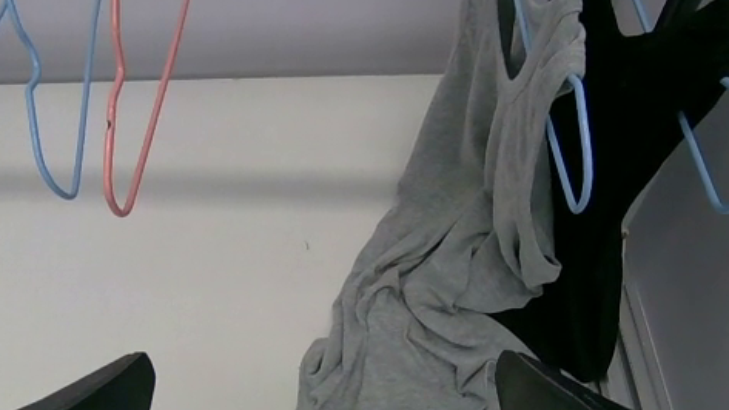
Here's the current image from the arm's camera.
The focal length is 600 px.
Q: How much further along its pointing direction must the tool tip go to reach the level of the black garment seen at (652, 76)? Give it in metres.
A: approximately 0.202 metres
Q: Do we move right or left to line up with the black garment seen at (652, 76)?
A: right
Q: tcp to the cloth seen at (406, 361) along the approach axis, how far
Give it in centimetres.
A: approximately 22.0 centimetres
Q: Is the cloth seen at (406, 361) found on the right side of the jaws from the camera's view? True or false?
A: true
